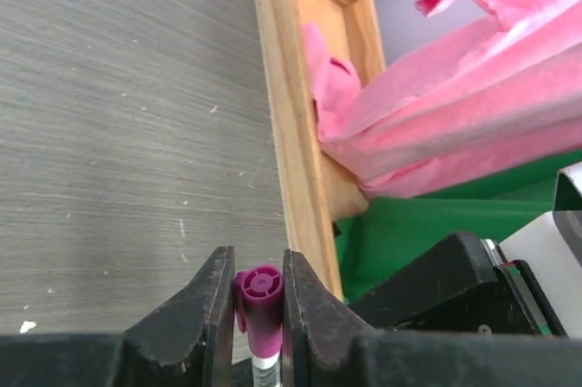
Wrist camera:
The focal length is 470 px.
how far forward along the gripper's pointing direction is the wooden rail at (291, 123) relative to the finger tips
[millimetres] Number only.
331
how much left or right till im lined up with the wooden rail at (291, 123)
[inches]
right by 1.4
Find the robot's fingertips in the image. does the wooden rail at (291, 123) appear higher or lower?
higher
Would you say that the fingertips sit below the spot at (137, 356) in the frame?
no
